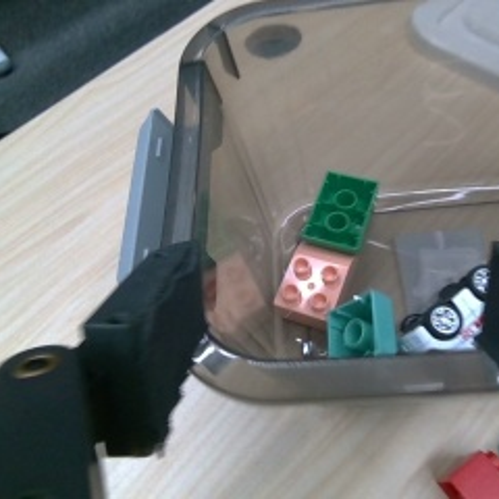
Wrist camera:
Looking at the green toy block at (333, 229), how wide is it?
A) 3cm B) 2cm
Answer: A) 3cm
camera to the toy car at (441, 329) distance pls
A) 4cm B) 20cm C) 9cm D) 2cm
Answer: B) 20cm
